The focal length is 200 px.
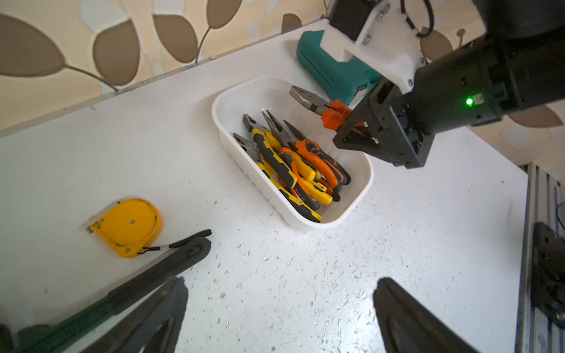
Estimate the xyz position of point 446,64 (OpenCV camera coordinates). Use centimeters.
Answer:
(12.4, -7.7, 14.8)

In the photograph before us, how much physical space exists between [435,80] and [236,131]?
27.5 cm

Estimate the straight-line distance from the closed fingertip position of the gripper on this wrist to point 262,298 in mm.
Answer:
180

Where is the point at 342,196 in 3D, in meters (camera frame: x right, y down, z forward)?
(0.096, 0.033, 0.316)

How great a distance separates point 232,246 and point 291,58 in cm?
43.7

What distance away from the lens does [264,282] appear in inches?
10.03

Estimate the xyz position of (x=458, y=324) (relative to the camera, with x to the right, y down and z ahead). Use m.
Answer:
(0.260, 0.207, 0.290)

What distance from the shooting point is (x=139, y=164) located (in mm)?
285

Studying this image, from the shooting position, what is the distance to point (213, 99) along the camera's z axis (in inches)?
14.72

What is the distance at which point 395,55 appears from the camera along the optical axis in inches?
6.61

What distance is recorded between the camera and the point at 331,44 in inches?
7.51

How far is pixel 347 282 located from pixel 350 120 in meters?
0.210

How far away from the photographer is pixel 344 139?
24.8cm

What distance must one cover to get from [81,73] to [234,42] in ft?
0.975

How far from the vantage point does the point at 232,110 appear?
1.102ft

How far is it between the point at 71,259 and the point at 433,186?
58.2 cm

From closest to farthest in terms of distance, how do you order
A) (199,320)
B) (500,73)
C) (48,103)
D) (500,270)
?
1. (500,73)
2. (199,320)
3. (48,103)
4. (500,270)

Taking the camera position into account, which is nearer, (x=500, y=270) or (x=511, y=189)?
(x=500, y=270)

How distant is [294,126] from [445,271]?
34.9cm

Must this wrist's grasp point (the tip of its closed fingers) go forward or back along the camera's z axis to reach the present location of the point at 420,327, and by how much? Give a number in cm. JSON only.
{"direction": "back", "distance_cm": 3.0}

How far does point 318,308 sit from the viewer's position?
25.6 centimetres

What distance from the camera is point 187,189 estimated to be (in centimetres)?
28.5

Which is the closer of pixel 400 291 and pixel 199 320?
pixel 400 291

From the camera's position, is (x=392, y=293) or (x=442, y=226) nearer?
(x=392, y=293)

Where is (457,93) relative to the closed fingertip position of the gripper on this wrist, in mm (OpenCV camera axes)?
(131, -107, 52)

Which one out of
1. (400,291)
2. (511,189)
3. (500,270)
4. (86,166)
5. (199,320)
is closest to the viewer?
(400,291)

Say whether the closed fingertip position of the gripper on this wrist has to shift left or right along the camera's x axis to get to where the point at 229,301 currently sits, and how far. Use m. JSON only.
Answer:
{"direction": "left", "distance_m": 0.063}
